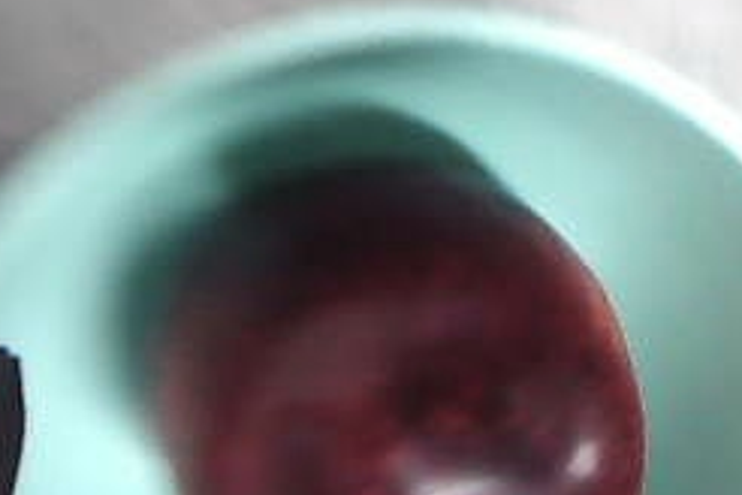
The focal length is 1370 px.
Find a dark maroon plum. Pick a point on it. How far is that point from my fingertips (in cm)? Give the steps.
Where the fingertips would meet: pixel (419, 379), depth ≈ 12.3 cm
Dark maroon plum: pixel (402, 402), depth ≈ 14.8 cm
Ahead = object depth − fingertip depth = 14.8 − 12.3 = 2.5 cm
Right of the fingertips ≈ -0.2 cm
Down from the fingertips ≈ 0.8 cm
Total distance = √(ahead² + right² + down²) = √(2.5² + (-0.2)² + 0.8²) = 2.6 cm
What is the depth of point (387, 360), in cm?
15.0
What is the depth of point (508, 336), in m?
0.15
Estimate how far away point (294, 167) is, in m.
0.18
